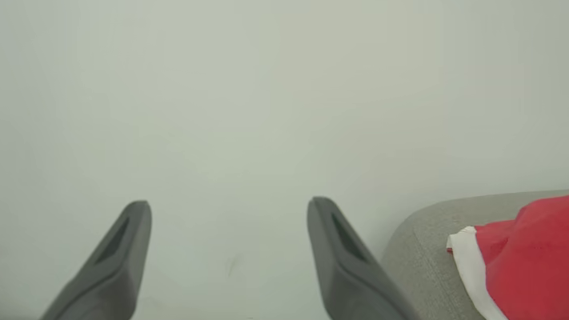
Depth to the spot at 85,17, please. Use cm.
Looks like 52.9 centimeters.
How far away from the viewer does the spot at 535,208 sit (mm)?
Somewhere near 351 millimeters.
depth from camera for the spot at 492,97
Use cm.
Maybe 56.4 centimeters.
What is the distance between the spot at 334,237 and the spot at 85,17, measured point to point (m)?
I'd say 0.566 meters.
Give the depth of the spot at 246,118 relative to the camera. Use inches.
I'd estimate 22.8 inches.
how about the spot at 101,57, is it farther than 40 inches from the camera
no
